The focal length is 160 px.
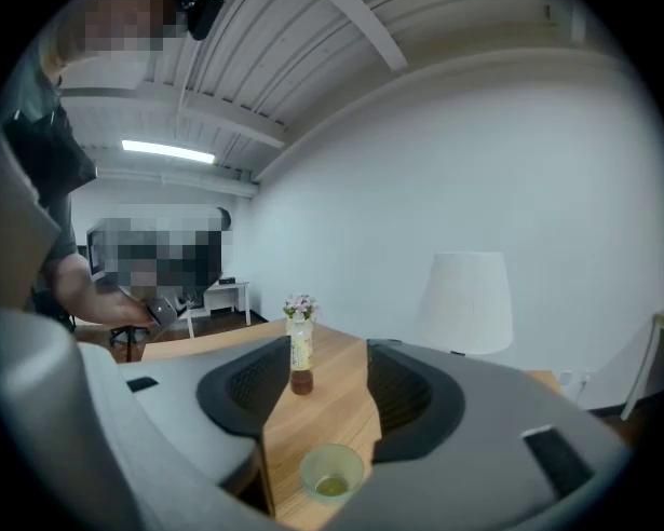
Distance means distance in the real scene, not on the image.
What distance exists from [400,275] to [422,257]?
20.4 cm

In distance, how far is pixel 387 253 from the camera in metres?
1.167

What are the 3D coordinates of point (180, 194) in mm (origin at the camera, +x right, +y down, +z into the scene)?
(-2821, -1283, 2196)

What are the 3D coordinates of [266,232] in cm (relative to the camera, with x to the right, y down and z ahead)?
(-103.8, -51.4, 242.4)

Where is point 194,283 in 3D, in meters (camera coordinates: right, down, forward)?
(-0.185, 0.027, 0.181)

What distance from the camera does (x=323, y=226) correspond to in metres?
1.579

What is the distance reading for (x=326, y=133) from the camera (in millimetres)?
1452

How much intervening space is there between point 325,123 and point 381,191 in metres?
1.052

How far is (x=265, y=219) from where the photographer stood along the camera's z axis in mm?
2450

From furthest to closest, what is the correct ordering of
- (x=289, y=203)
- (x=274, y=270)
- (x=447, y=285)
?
(x=274, y=270) > (x=289, y=203) > (x=447, y=285)

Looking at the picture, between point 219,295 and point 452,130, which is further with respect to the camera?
point 219,295

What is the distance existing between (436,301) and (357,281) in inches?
42.51

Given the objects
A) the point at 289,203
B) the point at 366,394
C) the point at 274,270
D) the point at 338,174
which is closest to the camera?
the point at 366,394

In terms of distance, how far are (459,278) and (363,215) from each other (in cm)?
111.5

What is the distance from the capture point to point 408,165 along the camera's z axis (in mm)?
979

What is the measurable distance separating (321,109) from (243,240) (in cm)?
255.6

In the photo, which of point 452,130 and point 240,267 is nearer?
point 452,130

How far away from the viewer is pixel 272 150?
2.041 m

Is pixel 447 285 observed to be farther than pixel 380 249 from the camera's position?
No

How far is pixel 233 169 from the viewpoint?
8.889ft

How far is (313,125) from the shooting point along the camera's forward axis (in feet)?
4.677

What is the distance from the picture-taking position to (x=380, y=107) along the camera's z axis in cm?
102.0

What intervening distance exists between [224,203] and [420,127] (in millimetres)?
3486
